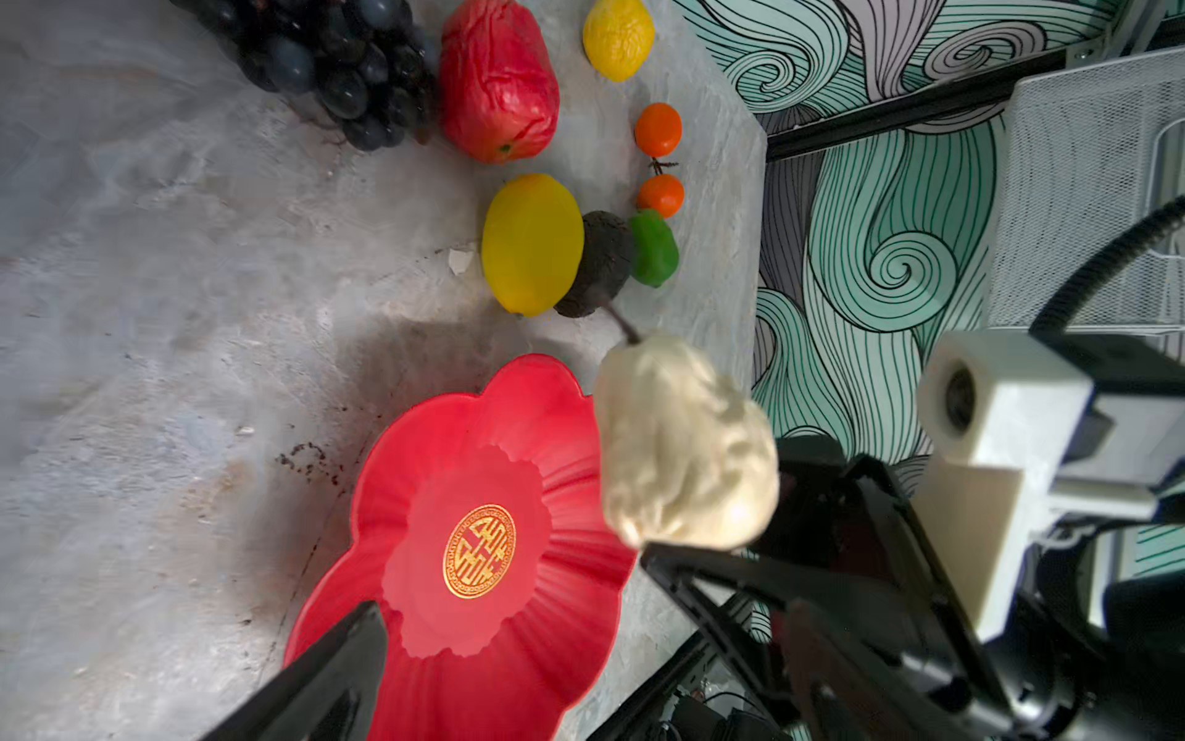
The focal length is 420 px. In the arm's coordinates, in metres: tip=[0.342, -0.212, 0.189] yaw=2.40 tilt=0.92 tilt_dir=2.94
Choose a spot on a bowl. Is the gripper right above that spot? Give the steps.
Bowl: pixel (474, 499)
Spot straight below the gripper: (354, 499)
Gap right in the image ≈ 0.095 m
Gap up in the image ≈ -0.032 m
Image right, in the arm's axes = (cos(yaw), sin(yaw)) = (cos(2.40), sin(2.40)) = (-0.737, 0.675)
Image up, in the arm's axes = (-sin(yaw), cos(yaw)) = (-0.675, -0.737)
Move = gap right × image right + gap up × image up = 0.095 × (-0.737, 0.675) + (-0.032) × (-0.675, -0.737) = (-0.048, 0.088) m
Target = tip + move = (0.342, -0.212) + (-0.048, 0.088) = (0.294, -0.124) m
Length of the move = √((-0.048)² + 0.088²) = 0.100 m
Lined up (within 0.02 m)? 0.100 ≥ 0.02, so no
